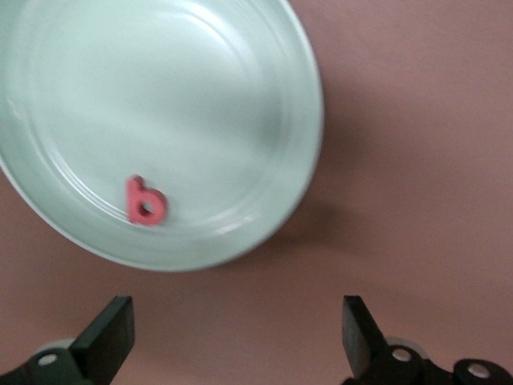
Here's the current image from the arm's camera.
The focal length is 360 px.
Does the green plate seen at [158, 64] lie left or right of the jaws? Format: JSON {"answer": "left"}
